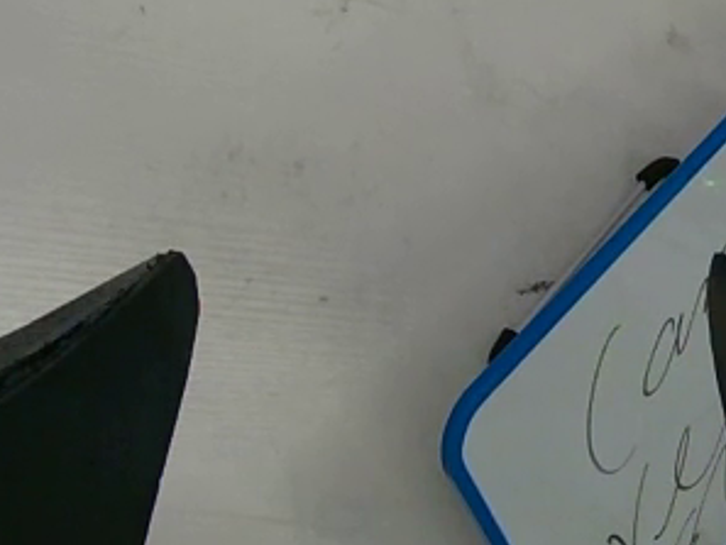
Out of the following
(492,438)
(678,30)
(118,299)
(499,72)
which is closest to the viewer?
(118,299)

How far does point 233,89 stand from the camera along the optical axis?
0.454 metres

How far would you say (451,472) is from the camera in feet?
0.995

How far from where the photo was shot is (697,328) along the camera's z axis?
0.366m

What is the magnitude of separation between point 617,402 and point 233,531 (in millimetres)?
173

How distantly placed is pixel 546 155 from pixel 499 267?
6.6 cm

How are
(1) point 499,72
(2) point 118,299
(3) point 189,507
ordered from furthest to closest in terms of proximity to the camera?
(1) point 499,72 > (3) point 189,507 > (2) point 118,299

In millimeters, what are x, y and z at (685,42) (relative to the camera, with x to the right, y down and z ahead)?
(184, -130, 522)

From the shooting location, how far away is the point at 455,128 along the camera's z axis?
0.478 meters

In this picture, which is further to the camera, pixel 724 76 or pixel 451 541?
pixel 724 76

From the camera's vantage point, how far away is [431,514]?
44.1 cm

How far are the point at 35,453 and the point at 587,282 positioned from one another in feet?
0.774

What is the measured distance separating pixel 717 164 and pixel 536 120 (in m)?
0.161

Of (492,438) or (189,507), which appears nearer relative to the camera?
(492,438)

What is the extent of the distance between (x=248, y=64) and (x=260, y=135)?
0.035 m

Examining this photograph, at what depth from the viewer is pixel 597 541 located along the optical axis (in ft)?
1.208

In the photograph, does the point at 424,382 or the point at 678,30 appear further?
the point at 678,30

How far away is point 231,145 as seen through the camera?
0.449 m

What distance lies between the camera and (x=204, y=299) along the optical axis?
434mm

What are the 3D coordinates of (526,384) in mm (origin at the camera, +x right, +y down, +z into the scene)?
(53, 36, 309)

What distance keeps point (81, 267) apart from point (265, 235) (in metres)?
0.078

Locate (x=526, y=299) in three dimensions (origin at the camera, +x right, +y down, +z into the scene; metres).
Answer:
(0.081, 0.013, 0.471)

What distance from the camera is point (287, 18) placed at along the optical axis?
467 millimetres
